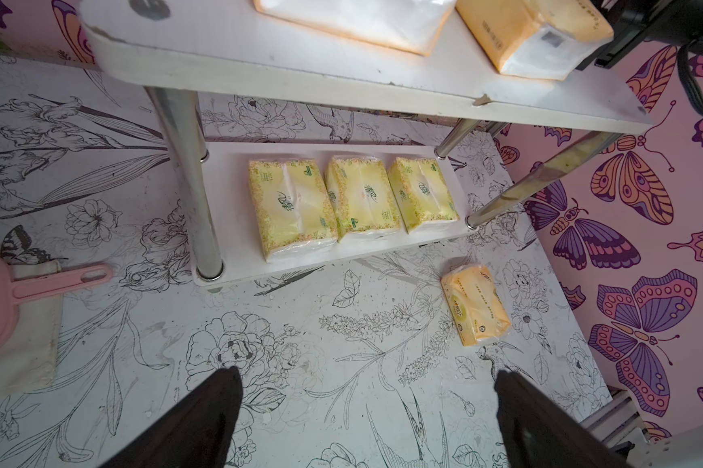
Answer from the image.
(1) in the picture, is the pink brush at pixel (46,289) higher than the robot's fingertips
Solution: Yes.
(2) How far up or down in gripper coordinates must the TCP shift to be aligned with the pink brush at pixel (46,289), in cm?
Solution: 10.3 centimeters down.
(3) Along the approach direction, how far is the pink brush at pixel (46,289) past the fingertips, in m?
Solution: 0.181 meters.
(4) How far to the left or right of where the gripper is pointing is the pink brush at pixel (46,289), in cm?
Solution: 36.1 centimeters left.
